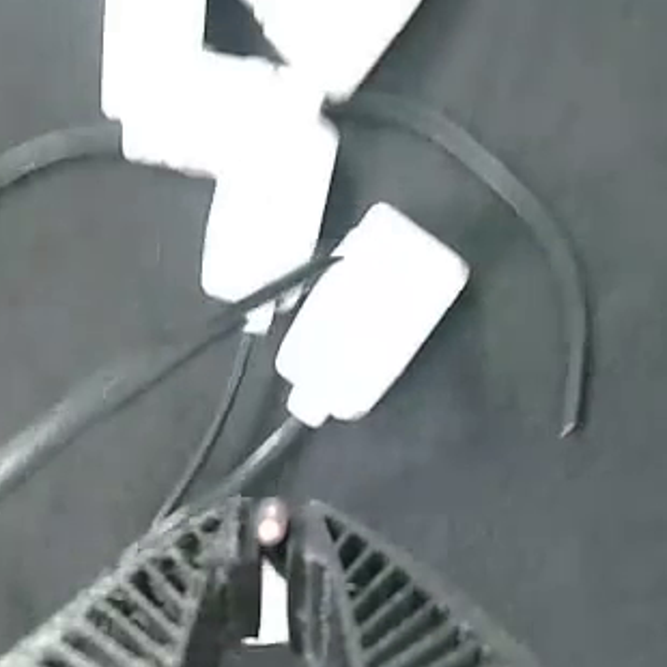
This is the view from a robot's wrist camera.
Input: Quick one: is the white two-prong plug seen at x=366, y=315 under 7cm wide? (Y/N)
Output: Y.
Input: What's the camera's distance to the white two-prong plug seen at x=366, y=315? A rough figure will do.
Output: 25cm.
